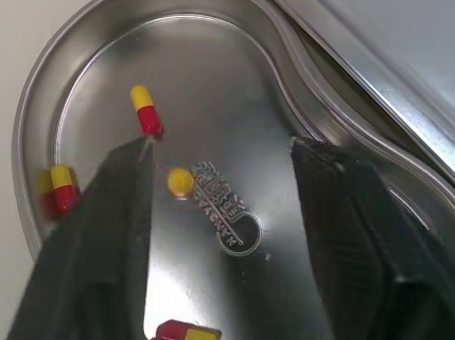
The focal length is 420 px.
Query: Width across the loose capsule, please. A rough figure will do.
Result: 1 cm.
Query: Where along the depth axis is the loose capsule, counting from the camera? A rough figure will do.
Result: 16 cm.
